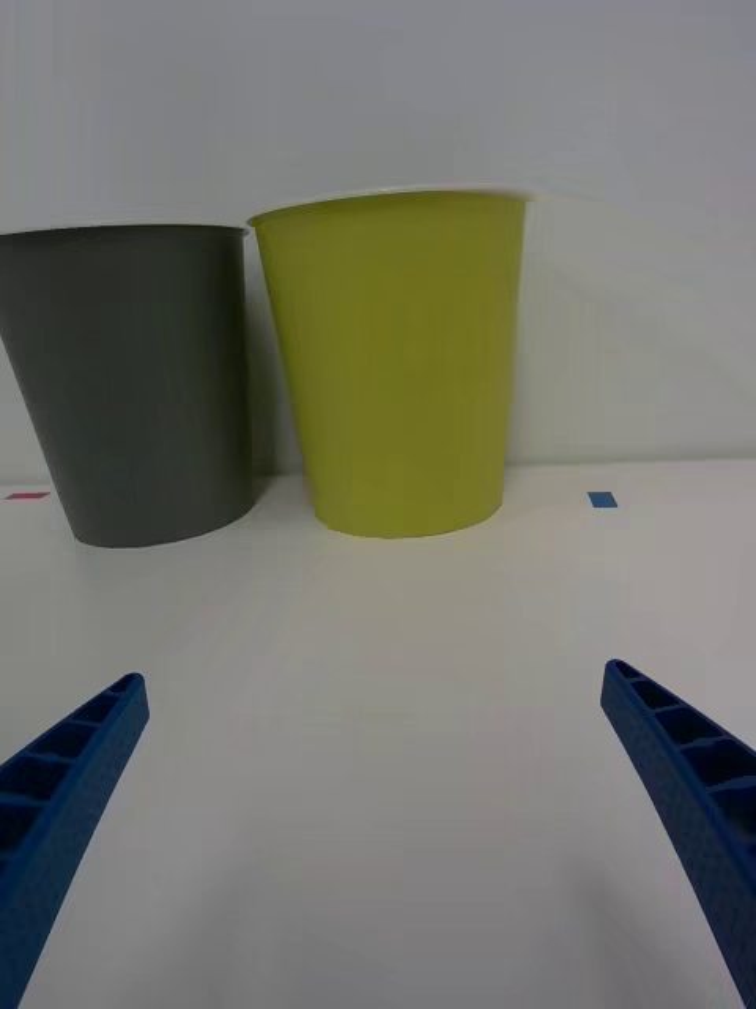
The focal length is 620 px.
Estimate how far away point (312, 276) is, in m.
0.398
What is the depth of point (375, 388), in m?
0.417
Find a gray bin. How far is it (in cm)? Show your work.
Position in the image: (133, 376)
Edges: (120, 226), (130, 546)
Apparent size = sqrt((130 - 120)^2 + (546 - 226)^2) = 320 px
Physical size ≈ 23.0 cm
Depth = focal length * physical size / apparent size = 620 * 23.0 / 320 = 44.6 cm
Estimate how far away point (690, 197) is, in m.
0.504
